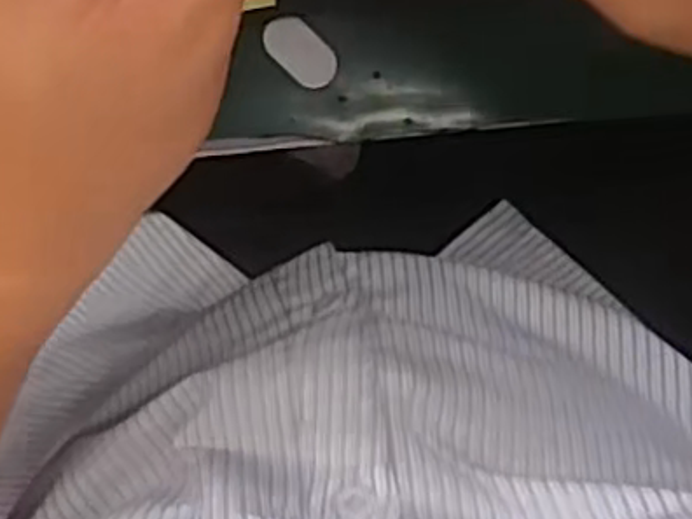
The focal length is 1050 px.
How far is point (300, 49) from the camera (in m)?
0.328
